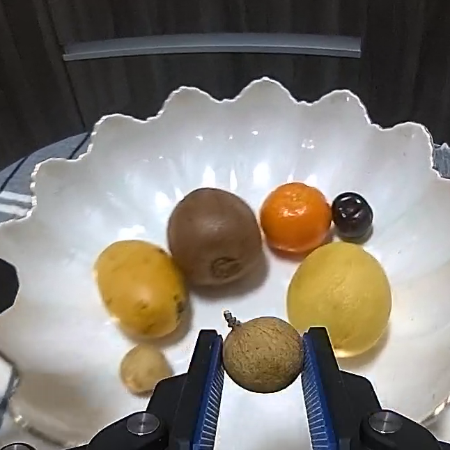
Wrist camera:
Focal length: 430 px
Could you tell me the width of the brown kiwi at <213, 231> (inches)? Best guess: 2.1 in.
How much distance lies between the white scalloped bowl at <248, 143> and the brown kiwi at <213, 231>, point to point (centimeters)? About 10.7 cm apart.
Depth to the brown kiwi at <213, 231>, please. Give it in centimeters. It's 23.7 cm away.
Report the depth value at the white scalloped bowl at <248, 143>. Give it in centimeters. Its depth is about 32.1 cm.
